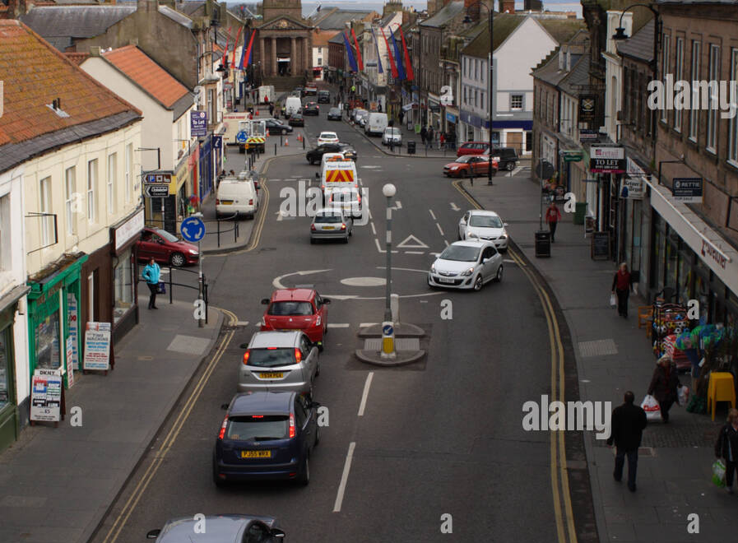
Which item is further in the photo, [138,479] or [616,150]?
[616,150]

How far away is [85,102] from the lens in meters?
27.3

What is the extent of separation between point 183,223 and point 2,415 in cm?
1059

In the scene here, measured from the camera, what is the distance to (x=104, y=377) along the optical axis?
25202 mm

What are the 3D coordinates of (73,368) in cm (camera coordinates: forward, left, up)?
(2486, 682, -223)

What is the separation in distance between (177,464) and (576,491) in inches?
280

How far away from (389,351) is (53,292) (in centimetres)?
822

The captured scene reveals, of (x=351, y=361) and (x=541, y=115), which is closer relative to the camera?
(x=351, y=361)

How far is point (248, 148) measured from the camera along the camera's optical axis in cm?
7203

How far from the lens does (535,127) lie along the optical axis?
2564 inches

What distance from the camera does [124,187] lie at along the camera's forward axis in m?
29.3

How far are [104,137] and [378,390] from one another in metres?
9.41

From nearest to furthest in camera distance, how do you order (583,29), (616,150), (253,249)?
1. (616,150)
2. (253,249)
3. (583,29)

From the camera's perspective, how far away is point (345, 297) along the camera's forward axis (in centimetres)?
3353

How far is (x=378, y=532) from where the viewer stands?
16.6 m

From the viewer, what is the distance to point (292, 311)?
27.3m

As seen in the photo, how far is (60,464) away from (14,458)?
1000 millimetres

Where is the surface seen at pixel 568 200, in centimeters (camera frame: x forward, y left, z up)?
(4982, -907, 325)

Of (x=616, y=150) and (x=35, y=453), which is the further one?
(x=616, y=150)

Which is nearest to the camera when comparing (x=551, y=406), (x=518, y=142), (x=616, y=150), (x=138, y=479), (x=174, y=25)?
(x=138, y=479)

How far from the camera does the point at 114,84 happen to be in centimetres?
4194

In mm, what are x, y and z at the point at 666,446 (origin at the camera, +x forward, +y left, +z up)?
(20356, -5490, -3222)

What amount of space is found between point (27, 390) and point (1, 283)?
2.84m
